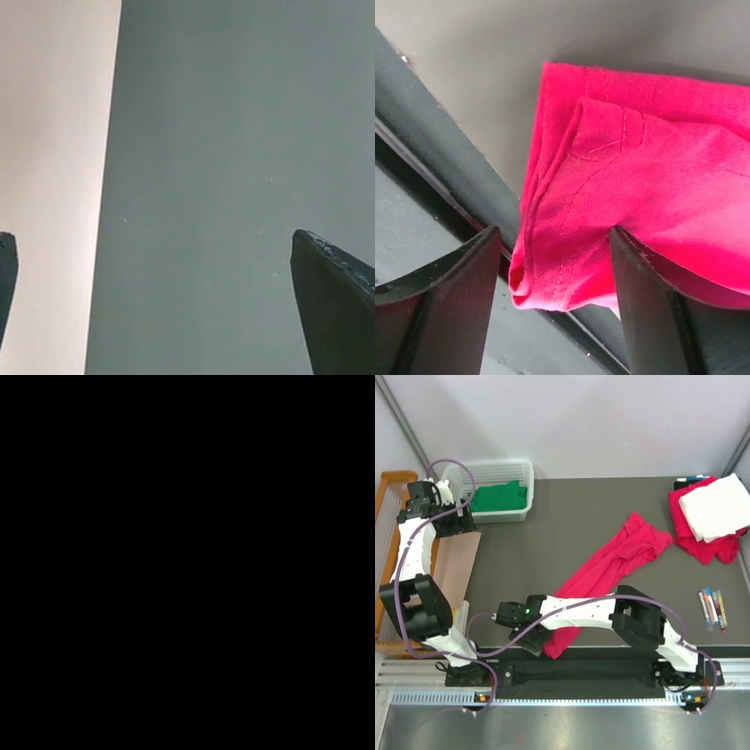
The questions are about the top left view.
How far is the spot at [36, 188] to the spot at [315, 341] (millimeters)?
Roughly 175 millimeters.
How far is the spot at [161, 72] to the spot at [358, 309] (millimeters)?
Roughly 220 millimeters.
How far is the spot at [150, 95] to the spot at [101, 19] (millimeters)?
Roughly 57 millimeters.
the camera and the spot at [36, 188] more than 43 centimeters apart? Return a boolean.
false
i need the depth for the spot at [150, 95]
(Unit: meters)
Its depth is about 0.297 meters.
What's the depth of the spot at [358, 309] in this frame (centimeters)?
Roughly 10.2 centimeters.
